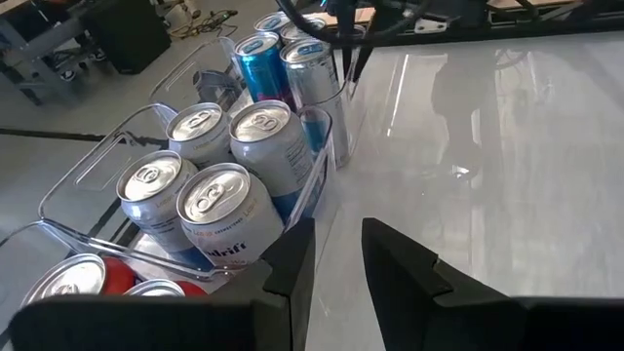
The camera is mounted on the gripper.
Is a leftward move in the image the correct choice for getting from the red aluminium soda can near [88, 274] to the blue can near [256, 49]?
no
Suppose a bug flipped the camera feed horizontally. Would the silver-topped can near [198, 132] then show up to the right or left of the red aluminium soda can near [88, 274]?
left
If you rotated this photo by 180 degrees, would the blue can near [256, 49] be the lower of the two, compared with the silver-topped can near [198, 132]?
yes
